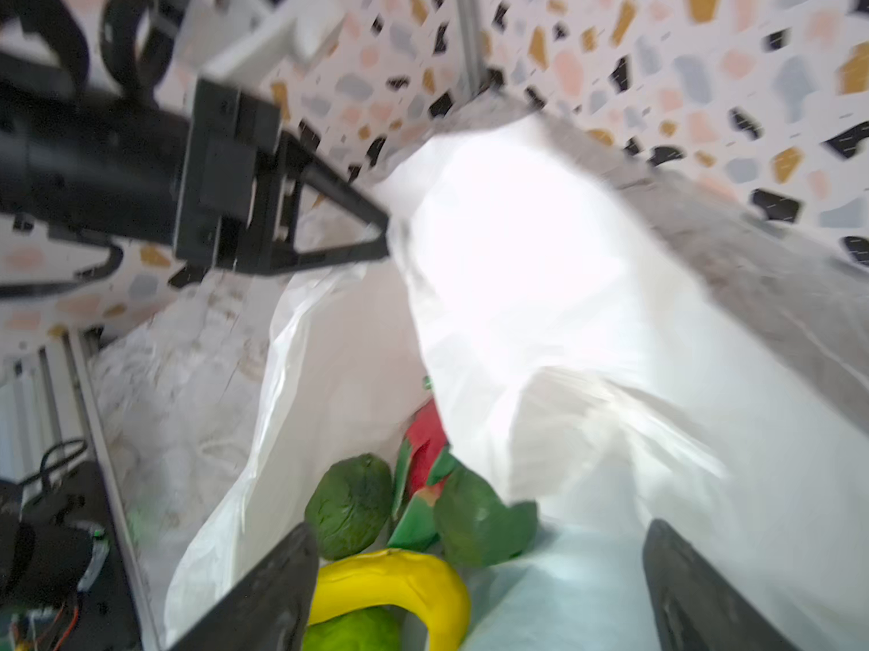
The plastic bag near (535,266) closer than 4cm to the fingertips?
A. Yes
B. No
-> B.
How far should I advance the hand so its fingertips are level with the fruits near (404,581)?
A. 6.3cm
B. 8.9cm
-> B.
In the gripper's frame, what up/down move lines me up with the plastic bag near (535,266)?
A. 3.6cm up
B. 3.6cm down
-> A.
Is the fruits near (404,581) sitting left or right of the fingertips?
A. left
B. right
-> A.
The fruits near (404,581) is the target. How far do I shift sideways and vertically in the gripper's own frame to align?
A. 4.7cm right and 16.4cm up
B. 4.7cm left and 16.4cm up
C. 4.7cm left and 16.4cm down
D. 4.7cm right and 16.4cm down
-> C.
